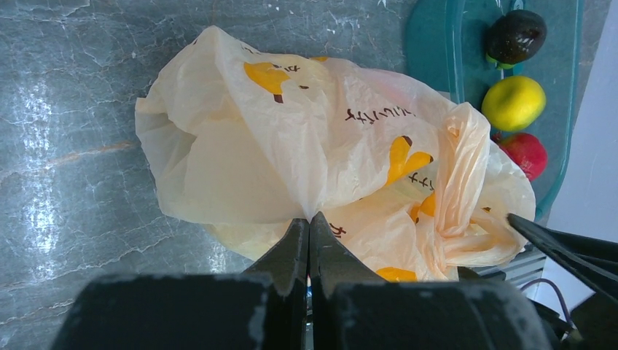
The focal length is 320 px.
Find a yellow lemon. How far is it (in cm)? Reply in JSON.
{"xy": [514, 102], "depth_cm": 40.5}
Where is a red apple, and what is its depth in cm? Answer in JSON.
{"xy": [522, 146], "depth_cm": 44.3}
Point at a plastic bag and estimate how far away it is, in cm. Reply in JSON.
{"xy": [284, 136], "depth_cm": 14.6}
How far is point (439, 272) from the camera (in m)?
0.188
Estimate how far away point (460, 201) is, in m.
0.207
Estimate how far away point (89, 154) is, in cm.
22.2
